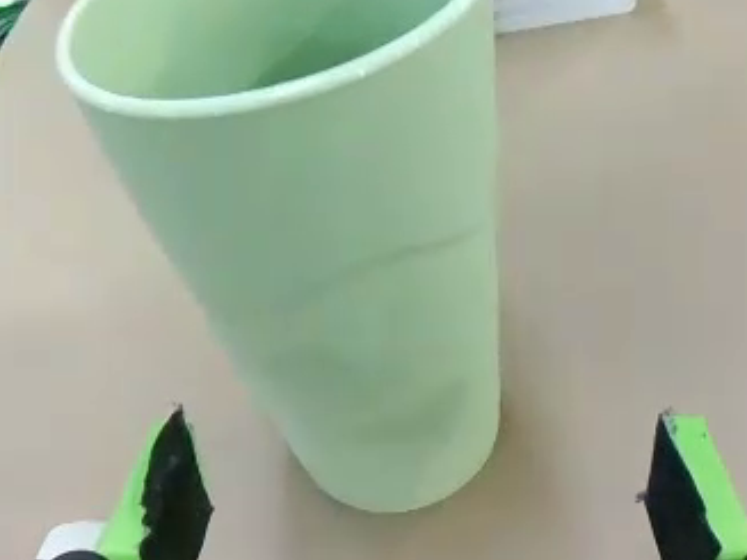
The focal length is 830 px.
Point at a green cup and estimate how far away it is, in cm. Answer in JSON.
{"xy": [314, 184], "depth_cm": 13.4}
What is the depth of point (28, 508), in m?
0.25
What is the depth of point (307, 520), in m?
0.24
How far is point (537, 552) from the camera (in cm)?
21.9
